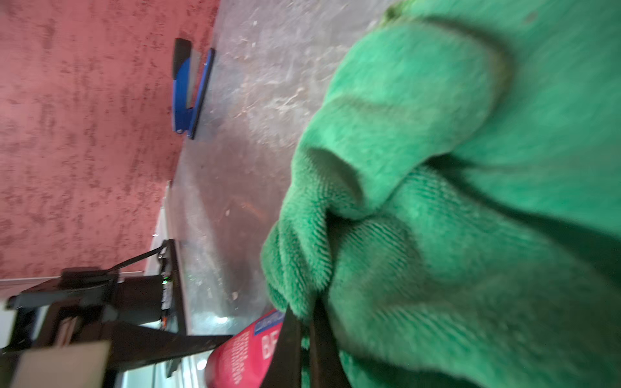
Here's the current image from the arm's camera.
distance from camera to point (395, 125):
6.7 cm
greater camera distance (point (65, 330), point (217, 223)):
point (217, 223)
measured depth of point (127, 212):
55.4 cm
